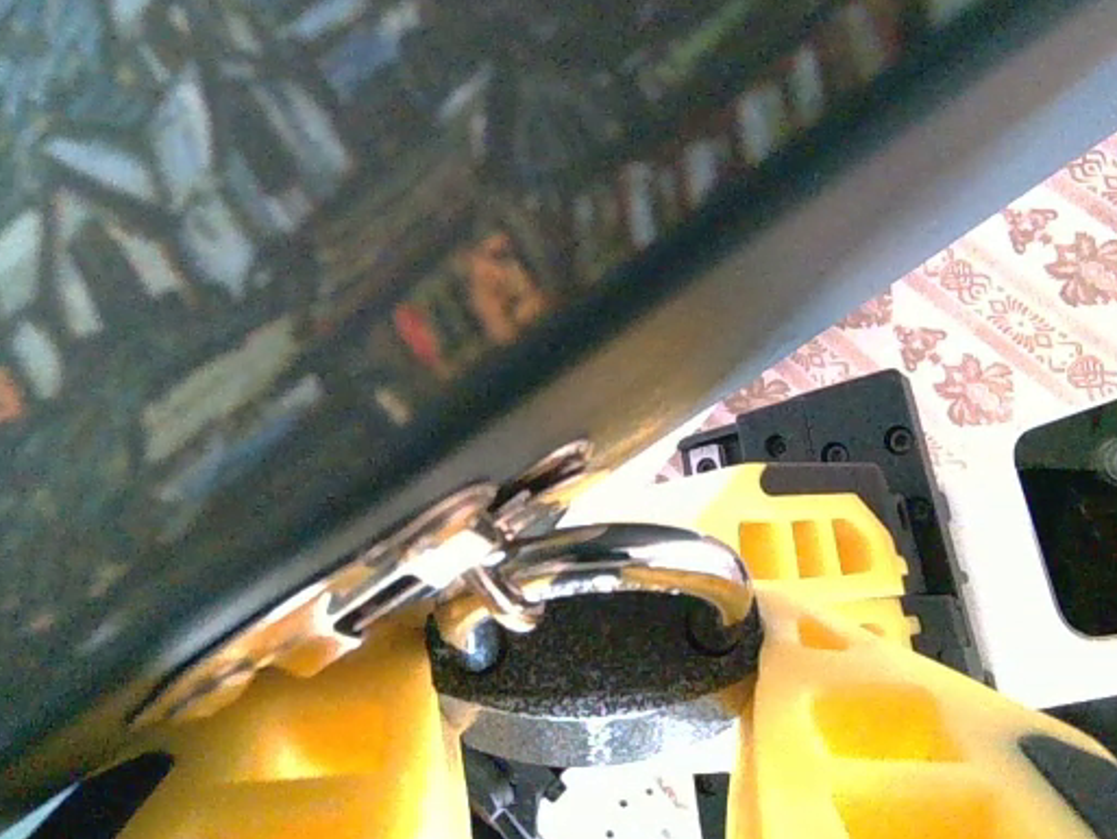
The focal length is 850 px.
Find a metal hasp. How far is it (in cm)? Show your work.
Pixel: (636, 667)
Opposite edges: (435, 668), (756, 622)
Apparent size = sqrt((756 - 435)^2 + (668 - 622)^2) = 324 px
True size: about 3.1 cm
Distance from the camera = focal length * true size / apparent size = 850 * 3.1 / 324 = 8.1 cm
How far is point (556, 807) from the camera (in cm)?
50.2
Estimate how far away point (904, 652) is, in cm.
7.7
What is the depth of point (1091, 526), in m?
0.161
